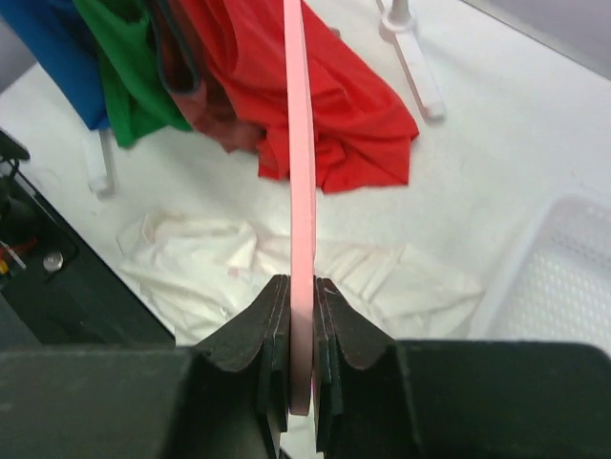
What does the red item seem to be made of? Soft cloth
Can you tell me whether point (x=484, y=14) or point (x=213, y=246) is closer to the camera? Point (x=213, y=246).
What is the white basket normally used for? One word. Storage
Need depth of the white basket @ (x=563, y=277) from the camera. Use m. 0.479 m.
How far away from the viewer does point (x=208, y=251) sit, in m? 0.444 m.
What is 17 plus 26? 17 plus 26 is 43.
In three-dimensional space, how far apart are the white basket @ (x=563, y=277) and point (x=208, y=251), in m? 0.450 m.
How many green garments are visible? There is one green garment.
